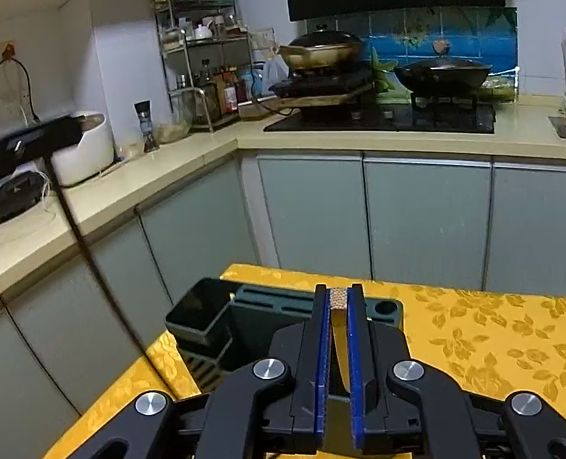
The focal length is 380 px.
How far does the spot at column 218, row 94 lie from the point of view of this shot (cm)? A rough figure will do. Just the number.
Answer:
147
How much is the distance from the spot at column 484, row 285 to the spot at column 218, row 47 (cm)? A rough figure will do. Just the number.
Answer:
142
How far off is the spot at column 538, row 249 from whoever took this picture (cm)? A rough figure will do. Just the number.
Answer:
89
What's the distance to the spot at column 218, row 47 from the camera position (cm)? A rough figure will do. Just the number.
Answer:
151
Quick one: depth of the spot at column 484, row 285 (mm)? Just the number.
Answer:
1028
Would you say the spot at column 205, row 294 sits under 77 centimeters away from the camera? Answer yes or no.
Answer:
Yes.
